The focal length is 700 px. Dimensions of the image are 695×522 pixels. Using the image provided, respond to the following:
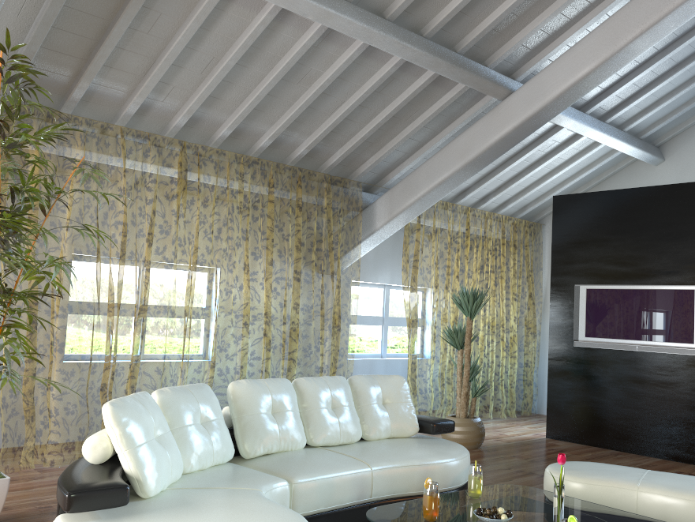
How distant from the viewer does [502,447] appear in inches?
265

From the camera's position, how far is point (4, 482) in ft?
12.0

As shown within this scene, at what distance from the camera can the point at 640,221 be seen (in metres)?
6.86

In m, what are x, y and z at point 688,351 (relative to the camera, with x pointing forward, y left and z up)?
(6.39, -3.14, -0.84)

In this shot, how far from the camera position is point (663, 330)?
6.55 metres

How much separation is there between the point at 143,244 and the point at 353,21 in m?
6.67

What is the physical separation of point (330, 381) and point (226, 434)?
914mm

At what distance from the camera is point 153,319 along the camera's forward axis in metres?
10.5

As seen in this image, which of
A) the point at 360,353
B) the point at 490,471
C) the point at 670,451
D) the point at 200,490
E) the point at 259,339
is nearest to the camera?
the point at 200,490

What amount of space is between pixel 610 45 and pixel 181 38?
3311mm

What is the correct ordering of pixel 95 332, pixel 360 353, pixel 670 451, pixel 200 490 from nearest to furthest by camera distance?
pixel 200 490
pixel 670 451
pixel 360 353
pixel 95 332

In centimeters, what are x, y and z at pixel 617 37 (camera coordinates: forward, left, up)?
(549, -213, 176)

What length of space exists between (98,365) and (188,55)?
6.14m

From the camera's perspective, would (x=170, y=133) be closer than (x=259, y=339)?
Yes

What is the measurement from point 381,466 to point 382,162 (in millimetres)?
3935

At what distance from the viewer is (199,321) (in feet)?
34.6

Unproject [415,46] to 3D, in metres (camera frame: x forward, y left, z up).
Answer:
(5.34, -0.52, 1.64)

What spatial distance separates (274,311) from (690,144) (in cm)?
656

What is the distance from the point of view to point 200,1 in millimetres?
4710

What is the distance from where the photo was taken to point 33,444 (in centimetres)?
1272

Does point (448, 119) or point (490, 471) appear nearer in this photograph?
point (490, 471)

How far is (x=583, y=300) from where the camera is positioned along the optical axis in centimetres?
718

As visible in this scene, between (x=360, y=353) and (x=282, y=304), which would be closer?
(x=360, y=353)
